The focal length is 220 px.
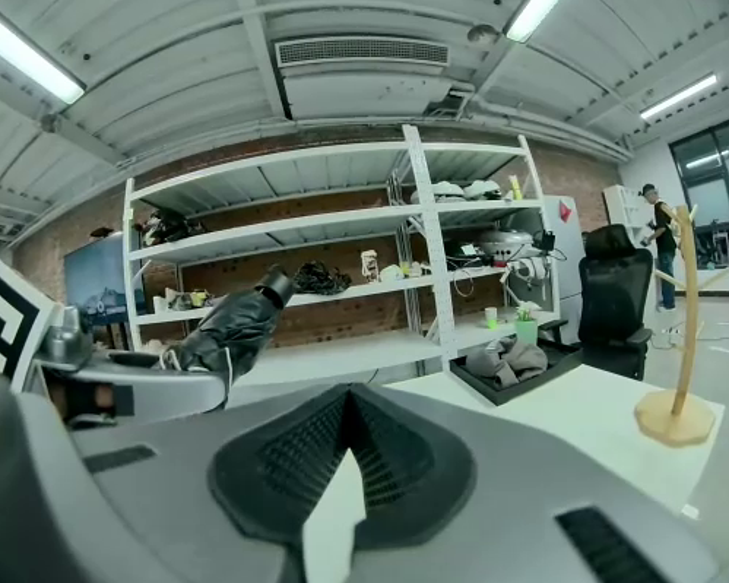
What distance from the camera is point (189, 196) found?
4.183 ft

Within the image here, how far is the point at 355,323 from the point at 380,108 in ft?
6.311

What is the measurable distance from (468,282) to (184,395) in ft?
6.966

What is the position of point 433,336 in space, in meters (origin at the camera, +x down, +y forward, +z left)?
(0.294, 1.384, -0.442)

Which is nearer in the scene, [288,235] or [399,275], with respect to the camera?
[399,275]

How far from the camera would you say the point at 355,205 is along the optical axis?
1790mm

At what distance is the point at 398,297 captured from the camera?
1885 mm

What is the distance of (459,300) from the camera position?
193.8 centimetres

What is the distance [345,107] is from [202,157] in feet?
4.757

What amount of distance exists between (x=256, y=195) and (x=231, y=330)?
1780 millimetres

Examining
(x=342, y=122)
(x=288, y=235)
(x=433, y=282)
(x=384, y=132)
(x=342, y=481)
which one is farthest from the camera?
(x=384, y=132)

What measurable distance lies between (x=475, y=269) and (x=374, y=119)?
1.572 m

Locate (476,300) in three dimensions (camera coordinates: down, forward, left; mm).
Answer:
(91, 1960, -1059)

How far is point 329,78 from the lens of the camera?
3.858ft

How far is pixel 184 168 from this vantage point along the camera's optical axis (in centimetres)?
157.4

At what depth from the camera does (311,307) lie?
5.870ft

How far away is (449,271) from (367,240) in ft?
2.469

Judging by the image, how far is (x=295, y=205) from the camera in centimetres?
172.0

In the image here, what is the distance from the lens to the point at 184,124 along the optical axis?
55.66 inches

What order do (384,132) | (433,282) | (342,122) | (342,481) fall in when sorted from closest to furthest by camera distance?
(342,481) < (433,282) < (342,122) < (384,132)

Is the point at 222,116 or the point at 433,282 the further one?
the point at 222,116

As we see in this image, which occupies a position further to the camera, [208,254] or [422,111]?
[422,111]

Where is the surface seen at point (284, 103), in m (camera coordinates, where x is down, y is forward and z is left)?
(-1.644, 1.467, 0.691)
